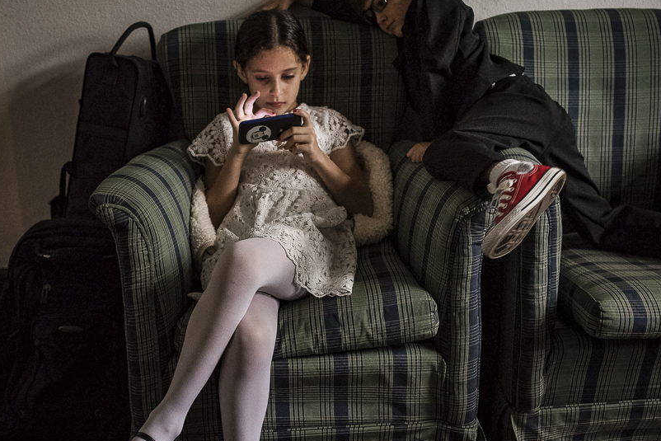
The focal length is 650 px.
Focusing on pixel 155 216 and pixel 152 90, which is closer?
pixel 155 216

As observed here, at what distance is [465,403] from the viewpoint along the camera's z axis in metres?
1.39

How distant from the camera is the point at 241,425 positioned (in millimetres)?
1249

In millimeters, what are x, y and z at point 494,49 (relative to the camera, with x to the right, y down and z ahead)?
(459, -481, 1882)

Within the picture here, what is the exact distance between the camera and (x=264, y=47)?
63.4 inches

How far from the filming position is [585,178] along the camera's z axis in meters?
1.76

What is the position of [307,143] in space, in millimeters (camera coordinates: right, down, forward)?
(-57, -182, 1573)

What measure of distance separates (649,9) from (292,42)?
1107 millimetres

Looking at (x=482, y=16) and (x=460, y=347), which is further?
(x=482, y=16)

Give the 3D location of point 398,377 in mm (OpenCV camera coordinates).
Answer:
(142, 328, 1356)

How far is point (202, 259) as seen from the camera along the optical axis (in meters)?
1.52

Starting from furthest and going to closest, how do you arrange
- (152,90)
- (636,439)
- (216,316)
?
(152,90) → (636,439) → (216,316)

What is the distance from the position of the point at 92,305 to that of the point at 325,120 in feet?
2.48

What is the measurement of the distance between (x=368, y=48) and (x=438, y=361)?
95 cm

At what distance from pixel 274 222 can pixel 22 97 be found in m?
1.07

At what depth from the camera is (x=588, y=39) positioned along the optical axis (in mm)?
1938

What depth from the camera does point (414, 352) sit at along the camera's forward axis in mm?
1362

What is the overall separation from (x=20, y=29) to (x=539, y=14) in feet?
5.08

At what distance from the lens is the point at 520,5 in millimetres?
2072

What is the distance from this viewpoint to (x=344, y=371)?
1.34 m

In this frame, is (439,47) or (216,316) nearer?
(216,316)

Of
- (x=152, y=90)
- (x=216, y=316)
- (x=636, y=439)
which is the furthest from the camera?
(x=152, y=90)

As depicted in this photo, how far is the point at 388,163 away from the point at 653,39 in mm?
888
